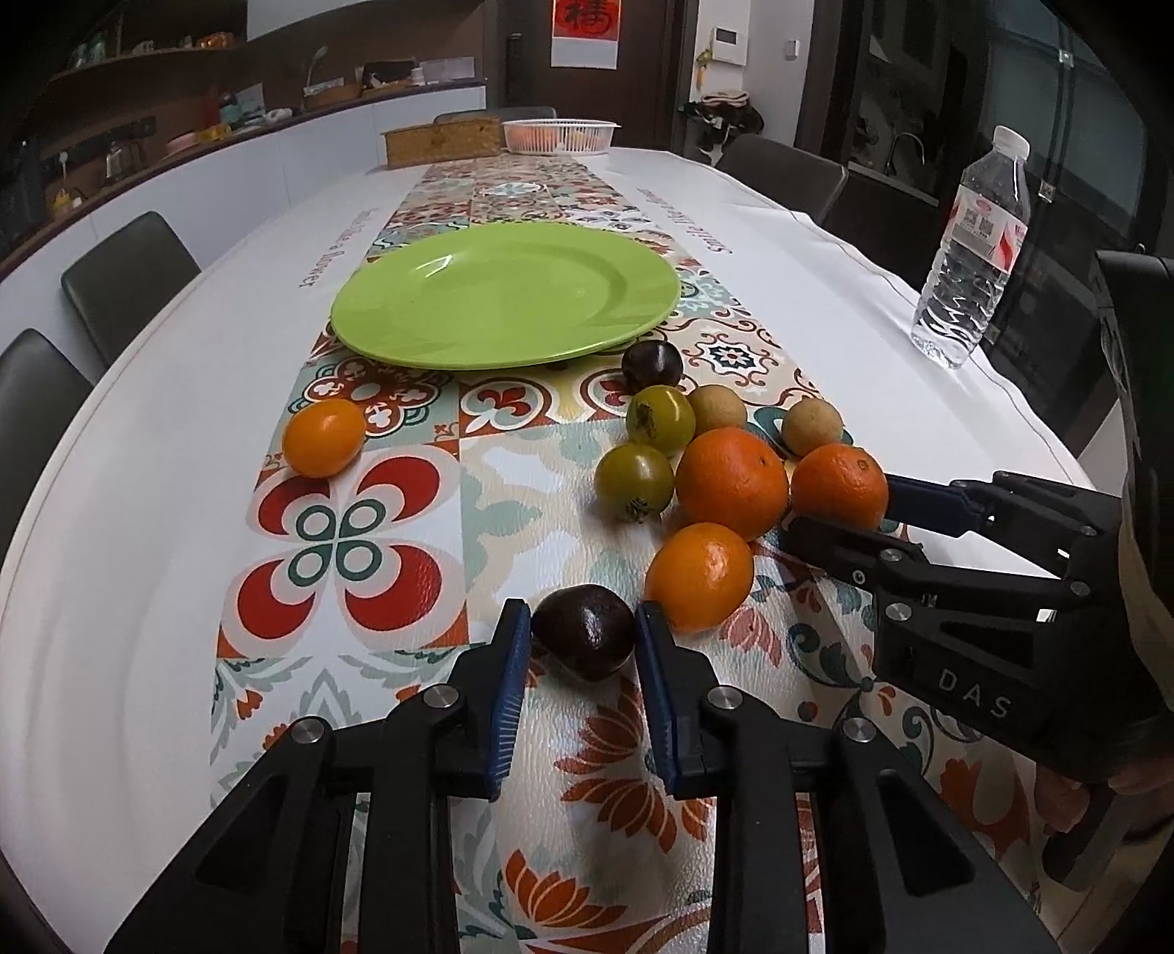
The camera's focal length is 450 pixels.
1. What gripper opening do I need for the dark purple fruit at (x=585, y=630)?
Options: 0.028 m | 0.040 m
0.028 m
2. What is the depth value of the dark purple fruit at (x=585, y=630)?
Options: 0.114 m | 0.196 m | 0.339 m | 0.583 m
0.114 m
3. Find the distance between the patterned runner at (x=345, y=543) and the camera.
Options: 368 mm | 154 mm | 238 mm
154 mm
